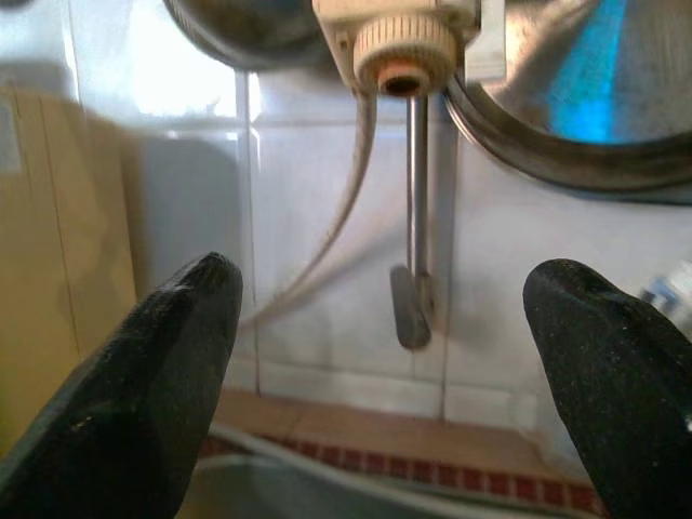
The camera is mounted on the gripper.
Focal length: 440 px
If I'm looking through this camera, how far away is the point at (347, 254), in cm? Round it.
41 centimetres

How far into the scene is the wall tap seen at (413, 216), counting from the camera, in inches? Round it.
14 inches

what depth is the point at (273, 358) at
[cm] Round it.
45 centimetres

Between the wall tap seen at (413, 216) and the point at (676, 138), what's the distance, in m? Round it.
0.18 metres

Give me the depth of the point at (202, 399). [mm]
76 millimetres

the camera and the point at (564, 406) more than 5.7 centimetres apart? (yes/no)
yes

